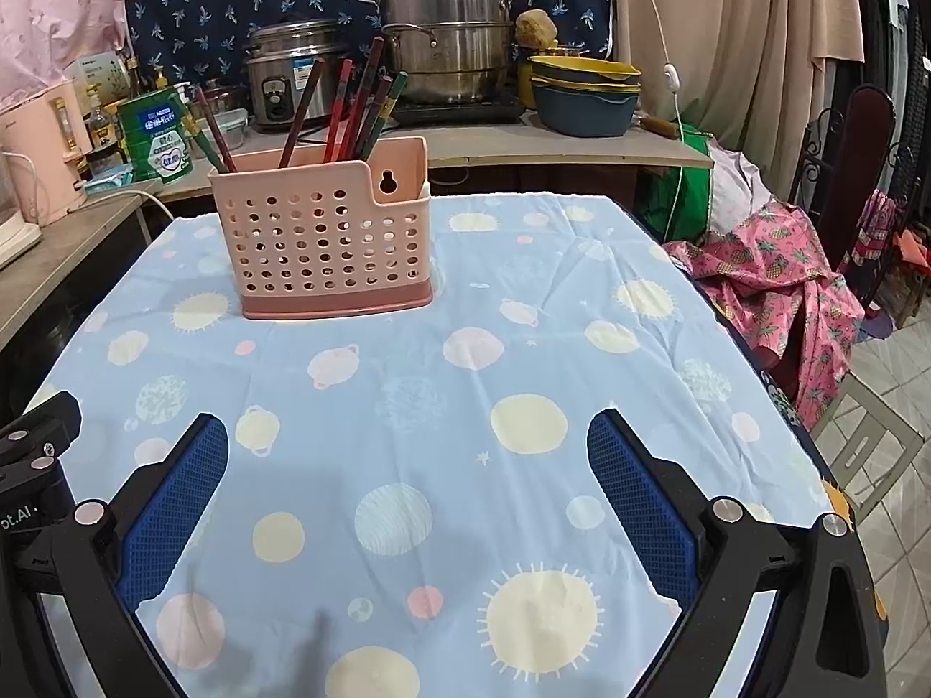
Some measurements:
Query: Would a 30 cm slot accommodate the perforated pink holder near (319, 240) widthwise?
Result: Yes.
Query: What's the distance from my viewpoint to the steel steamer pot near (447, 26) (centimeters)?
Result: 75.2 cm.
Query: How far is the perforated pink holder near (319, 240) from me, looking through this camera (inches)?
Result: 14.5 in.
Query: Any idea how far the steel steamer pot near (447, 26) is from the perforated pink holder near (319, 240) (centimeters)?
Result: 62.8 cm.
